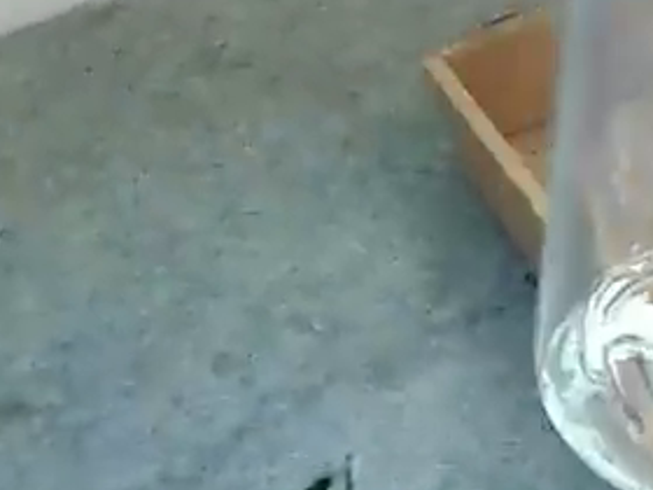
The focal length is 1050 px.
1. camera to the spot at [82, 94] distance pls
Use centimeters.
42.2 cm.
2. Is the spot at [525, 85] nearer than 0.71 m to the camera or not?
Yes.
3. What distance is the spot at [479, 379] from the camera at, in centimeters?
28.6 cm.
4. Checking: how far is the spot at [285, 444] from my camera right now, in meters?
0.286 m.
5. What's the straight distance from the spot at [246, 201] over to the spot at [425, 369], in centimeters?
9.8 cm.
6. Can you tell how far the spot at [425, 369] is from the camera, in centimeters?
29.3 cm.
